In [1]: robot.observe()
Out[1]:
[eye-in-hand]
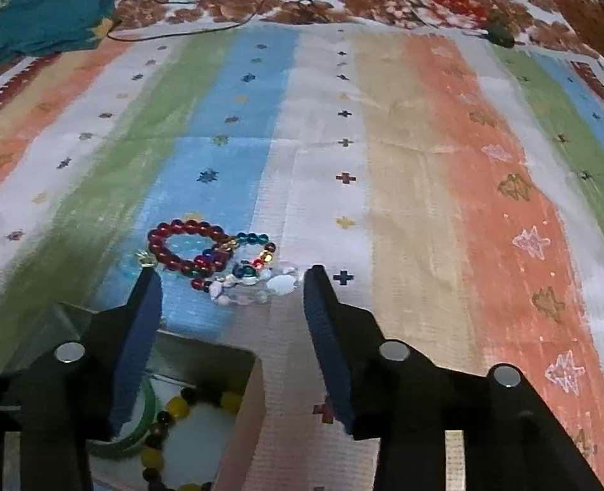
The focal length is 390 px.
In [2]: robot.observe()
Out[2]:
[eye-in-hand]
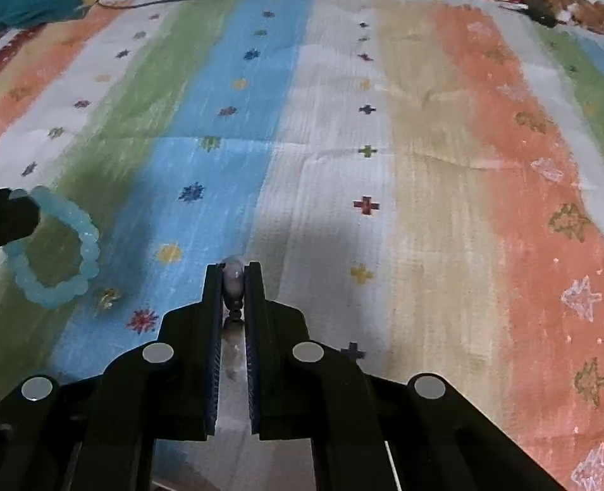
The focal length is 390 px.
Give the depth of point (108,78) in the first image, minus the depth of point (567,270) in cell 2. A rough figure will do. 29 cm
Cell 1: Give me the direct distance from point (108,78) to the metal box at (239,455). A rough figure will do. 61 cm
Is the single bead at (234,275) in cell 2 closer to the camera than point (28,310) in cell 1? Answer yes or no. yes
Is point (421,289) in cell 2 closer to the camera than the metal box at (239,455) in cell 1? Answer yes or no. no
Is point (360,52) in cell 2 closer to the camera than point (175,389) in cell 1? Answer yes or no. no
